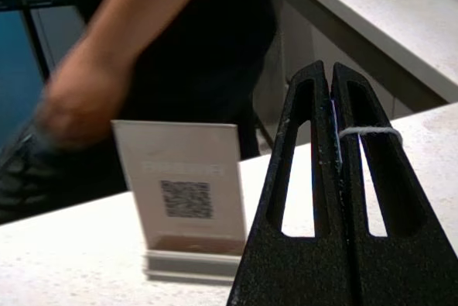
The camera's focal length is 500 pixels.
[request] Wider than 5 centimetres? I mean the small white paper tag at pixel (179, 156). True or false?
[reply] true
